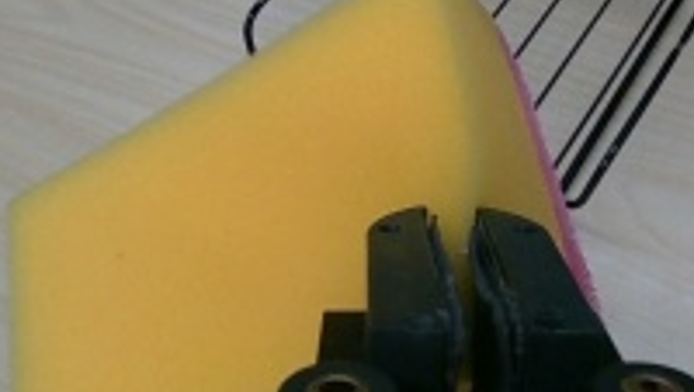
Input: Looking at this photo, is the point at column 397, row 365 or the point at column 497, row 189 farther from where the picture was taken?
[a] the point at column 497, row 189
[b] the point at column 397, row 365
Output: [a] the point at column 497, row 189
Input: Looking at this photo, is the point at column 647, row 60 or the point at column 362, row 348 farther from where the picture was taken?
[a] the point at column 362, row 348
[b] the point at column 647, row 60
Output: [b] the point at column 647, row 60
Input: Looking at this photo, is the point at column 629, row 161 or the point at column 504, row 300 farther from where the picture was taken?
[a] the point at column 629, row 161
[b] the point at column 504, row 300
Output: [a] the point at column 629, row 161
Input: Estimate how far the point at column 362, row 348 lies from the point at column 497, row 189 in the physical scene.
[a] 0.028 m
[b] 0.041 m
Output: [b] 0.041 m
